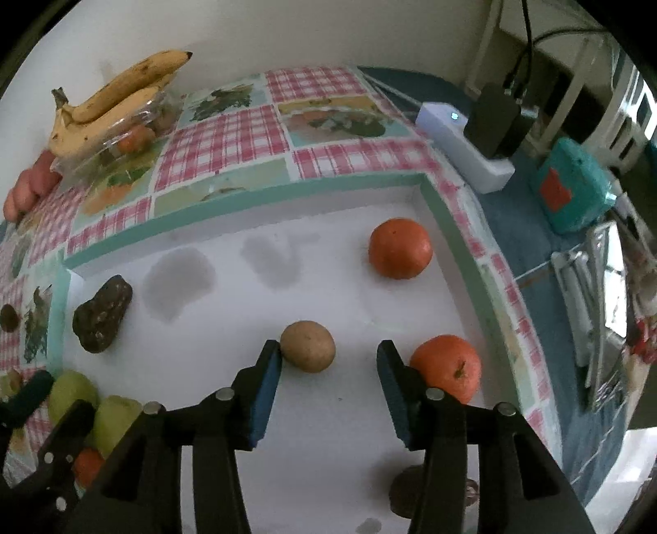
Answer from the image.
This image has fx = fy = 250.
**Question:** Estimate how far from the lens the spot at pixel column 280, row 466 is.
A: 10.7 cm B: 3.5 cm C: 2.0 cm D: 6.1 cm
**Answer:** A

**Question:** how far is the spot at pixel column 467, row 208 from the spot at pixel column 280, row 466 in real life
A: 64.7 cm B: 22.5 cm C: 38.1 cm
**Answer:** B

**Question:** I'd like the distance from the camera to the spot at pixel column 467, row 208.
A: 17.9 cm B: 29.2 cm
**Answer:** A

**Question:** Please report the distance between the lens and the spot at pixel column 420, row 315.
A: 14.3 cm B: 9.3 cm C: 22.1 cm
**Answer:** A

